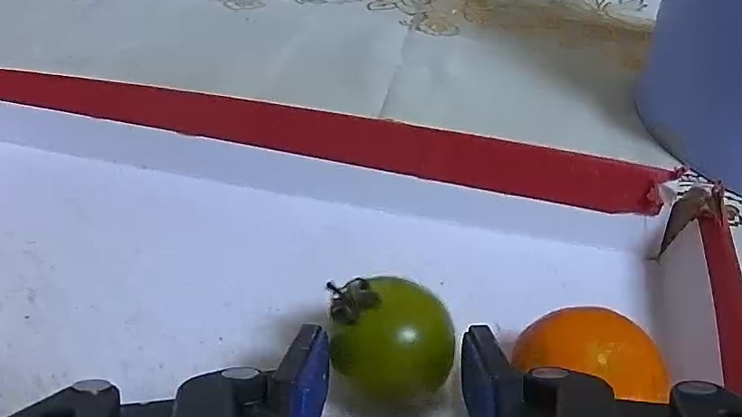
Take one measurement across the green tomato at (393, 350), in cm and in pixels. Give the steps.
Actual size ~ 2.9 cm
Edges: (388, 276), (398, 402)
Apparent size = sqrt((398 - 388)**2 + (402 - 276)**2) = 126 px
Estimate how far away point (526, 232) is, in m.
0.236
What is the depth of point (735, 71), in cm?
26.6
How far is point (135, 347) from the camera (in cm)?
18.5
